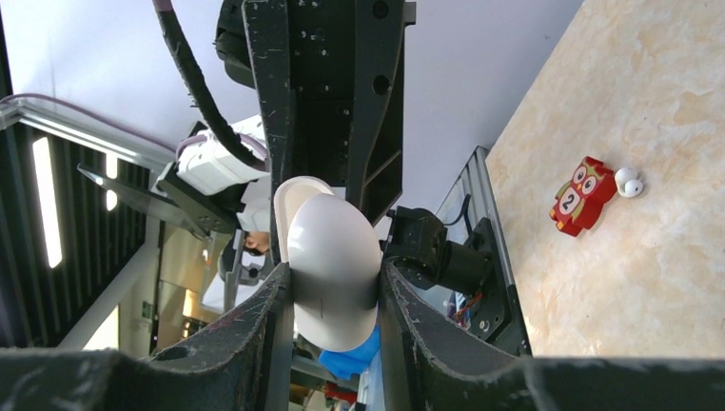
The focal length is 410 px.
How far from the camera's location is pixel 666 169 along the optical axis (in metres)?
0.33

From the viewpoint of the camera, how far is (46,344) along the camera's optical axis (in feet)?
11.11

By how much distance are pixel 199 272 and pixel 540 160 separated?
4.34 m

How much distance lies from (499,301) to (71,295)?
414.3 cm

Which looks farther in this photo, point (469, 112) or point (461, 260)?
point (469, 112)

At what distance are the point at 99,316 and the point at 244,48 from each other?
457.6 cm

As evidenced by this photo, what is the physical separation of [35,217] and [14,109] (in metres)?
2.41

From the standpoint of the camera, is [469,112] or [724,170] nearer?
[724,170]

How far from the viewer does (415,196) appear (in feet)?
2.85

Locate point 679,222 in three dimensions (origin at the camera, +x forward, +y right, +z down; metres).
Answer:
(0.303, 0.231, 0.012)

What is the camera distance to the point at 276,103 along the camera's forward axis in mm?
188

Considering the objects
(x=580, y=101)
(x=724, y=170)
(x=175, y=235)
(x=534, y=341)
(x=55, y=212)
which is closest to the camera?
(x=724, y=170)

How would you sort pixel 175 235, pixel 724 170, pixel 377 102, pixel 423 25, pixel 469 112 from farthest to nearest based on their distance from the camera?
1. pixel 175 235
2. pixel 469 112
3. pixel 423 25
4. pixel 724 170
5. pixel 377 102

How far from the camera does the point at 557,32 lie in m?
0.66

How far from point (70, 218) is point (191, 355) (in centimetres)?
378.9

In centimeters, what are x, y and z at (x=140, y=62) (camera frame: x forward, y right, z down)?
(77.1, -42.3, -27.3)

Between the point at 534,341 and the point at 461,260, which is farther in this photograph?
the point at 461,260

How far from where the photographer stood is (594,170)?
0.39m

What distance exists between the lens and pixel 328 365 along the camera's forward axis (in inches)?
36.92

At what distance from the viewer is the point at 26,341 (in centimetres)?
307.0

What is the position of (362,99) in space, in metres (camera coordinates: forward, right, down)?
(0.185, 0.000, -0.047)

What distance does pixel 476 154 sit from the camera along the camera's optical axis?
2.537 feet

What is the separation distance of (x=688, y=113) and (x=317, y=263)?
1.160 feet
